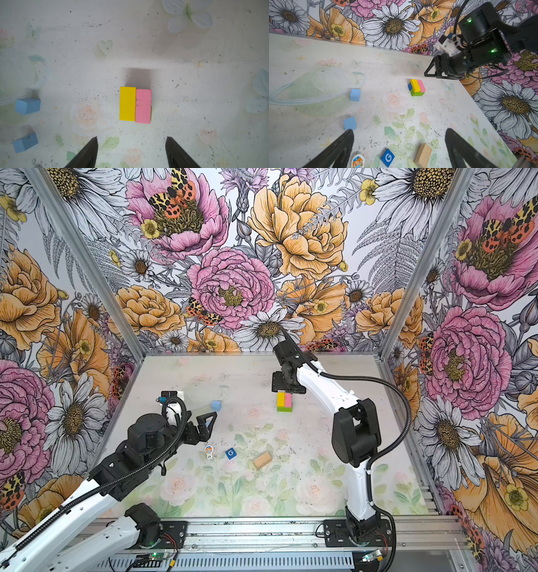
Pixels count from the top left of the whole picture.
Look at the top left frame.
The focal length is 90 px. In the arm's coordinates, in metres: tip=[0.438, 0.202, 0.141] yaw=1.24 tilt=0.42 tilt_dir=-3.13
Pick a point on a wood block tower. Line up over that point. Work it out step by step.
Wood block tower: pixel (135, 104)
Where the gripper would land: (137, 114)
Error right in the picture ~ -0.003 m
Error up in the picture ~ 0.017 m
Picture right, in the arm's axes = (cos(yaw), sin(yaw)) = (cos(1.24), sin(1.24)) = (0.325, 0.946)
Picture up, in the arm's axes = (-sin(yaw), cos(yaw)) = (-0.946, 0.325)
Move = error right * picture right + error up * picture up = -0.003 * (0.325, 0.946) + 0.017 * (-0.946, 0.325) = (-0.017, 0.003) m
New position = tip + move = (0.438, 0.202) + (-0.017, 0.003) = (0.421, 0.205) m
Length of the move = sqrt((-0.017)**2 + 0.003**2) = 0.017 m
Lined up to begin with (within 0.02 m)? 0.017 < 0.02, so yes
